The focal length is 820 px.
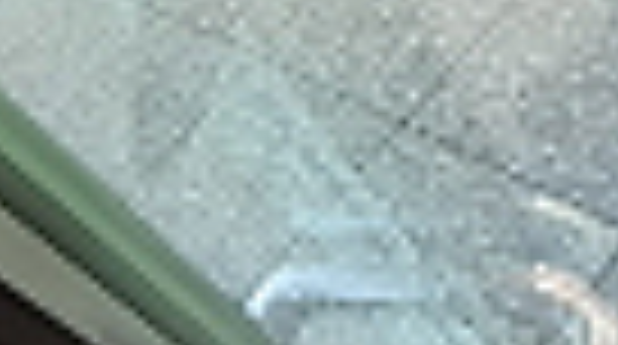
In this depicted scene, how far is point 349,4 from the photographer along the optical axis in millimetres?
1590

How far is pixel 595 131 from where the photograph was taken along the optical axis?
125.7 cm

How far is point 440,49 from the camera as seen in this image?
144.7cm

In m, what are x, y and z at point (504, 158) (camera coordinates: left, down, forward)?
(-0.286, -0.022, 1.285)

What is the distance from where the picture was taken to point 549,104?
1.307 m

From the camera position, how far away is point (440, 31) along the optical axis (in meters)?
1.468

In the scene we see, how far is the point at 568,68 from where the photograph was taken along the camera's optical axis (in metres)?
1.330

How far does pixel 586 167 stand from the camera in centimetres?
123.0

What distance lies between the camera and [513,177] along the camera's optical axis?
1.266 meters

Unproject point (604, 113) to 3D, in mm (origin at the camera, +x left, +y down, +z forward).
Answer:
(-421, -88, 1261)

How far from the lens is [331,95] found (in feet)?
4.783
